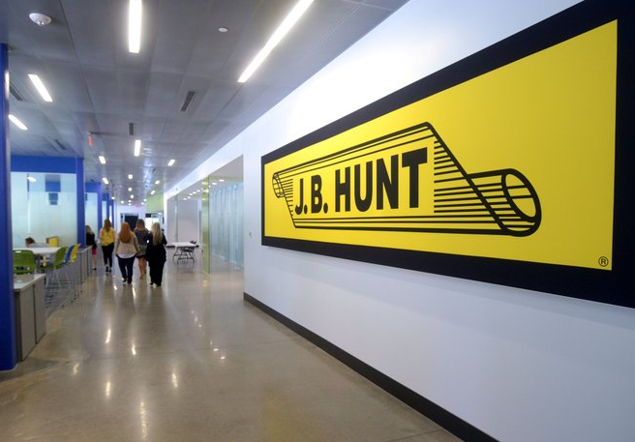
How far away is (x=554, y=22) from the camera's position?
237 centimetres

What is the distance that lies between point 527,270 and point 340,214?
96.1 inches

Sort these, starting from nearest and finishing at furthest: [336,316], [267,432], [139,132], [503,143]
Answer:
[503,143] → [267,432] → [336,316] → [139,132]

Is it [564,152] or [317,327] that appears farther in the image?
[317,327]

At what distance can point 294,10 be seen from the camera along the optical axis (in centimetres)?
398

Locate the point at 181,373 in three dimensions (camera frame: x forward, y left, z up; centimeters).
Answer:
(442, 141, -159)

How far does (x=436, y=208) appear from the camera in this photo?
322 cm

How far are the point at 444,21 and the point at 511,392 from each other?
2736 mm

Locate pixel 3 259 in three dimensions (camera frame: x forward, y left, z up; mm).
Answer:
(4628, 3358, -418)

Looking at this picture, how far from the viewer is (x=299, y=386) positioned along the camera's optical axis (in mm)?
4068

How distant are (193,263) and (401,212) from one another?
1345 centimetres

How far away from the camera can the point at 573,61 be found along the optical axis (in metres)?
2.25

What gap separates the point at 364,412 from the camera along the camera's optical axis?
11.5 feet

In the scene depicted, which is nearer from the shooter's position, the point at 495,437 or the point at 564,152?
the point at 564,152

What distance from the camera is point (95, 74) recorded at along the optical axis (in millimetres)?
5638

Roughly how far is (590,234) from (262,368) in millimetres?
3469

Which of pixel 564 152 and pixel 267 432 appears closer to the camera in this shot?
pixel 564 152

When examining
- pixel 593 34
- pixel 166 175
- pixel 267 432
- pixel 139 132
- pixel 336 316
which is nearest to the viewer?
pixel 593 34

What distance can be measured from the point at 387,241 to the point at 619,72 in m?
2.18

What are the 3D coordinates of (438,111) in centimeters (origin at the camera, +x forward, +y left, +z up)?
(324, -92, 83)

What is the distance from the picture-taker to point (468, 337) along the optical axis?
299 centimetres

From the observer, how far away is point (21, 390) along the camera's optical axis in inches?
160

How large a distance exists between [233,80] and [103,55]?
157 centimetres
